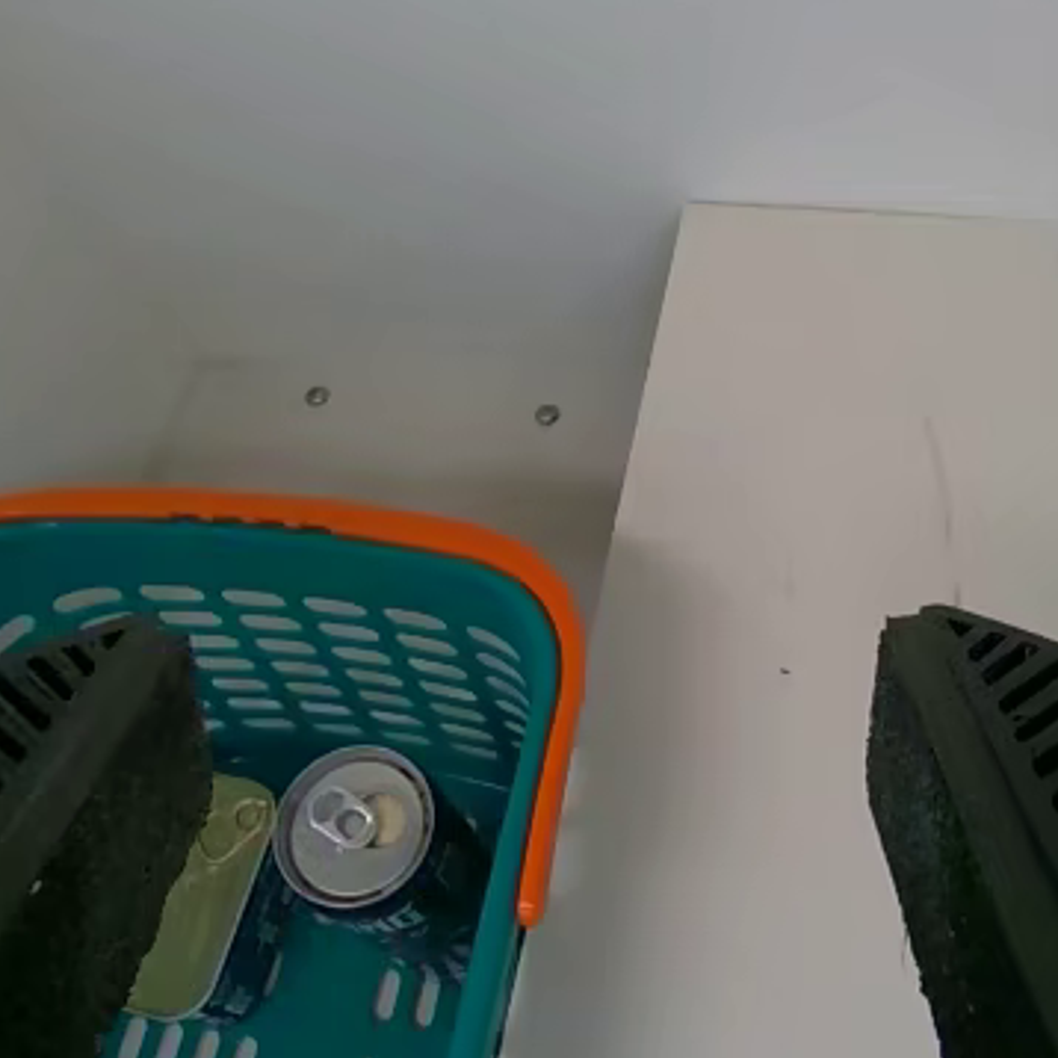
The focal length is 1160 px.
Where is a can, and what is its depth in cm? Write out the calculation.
Pixel: (373, 852)
Edges: (352, 927), (428, 780)
Apparent size = √((428 - 352)² + (927 - 780)²) = 165 px
True size ≈ 5.3 cm
Distance = focal length × true size / apparent size = 1160 × 5.3 / 165 = 37.3 cm
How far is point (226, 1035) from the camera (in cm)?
49.9
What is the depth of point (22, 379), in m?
0.58
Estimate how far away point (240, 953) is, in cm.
47.1
